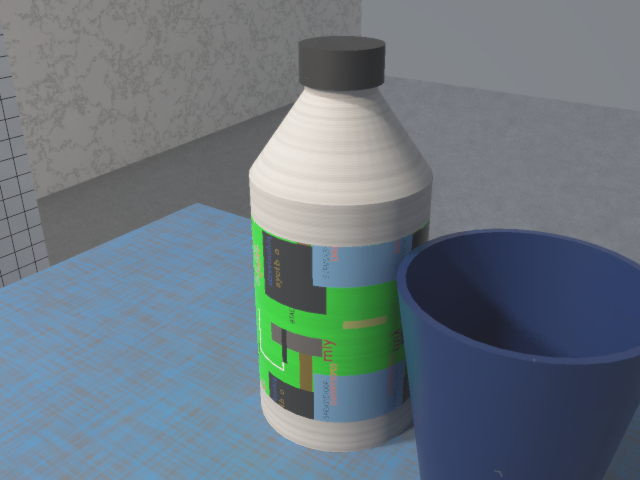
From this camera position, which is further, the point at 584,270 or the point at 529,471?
the point at 584,270

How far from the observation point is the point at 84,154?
3.088 meters

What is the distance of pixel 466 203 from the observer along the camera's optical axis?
2865mm

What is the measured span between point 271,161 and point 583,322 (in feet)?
0.415

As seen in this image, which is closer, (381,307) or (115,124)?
(381,307)

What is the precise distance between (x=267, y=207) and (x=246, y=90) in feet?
12.723

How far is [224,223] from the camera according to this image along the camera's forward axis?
0.465 meters

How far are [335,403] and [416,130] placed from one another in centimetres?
369.3

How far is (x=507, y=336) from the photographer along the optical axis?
26.1 cm

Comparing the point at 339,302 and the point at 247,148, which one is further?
the point at 247,148

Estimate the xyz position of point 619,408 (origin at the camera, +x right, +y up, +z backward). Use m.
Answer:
(0.085, -0.048, -0.192)

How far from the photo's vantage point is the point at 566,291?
0.811ft

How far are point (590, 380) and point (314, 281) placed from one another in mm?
95

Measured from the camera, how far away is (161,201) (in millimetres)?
2898

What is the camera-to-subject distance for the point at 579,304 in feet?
0.803

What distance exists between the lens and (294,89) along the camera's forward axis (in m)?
4.413

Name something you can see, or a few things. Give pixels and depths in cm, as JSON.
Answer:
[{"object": "bottle", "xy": [336, 252], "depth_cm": 22.8}]

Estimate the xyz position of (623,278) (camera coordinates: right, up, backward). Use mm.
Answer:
(103, -13, -229)
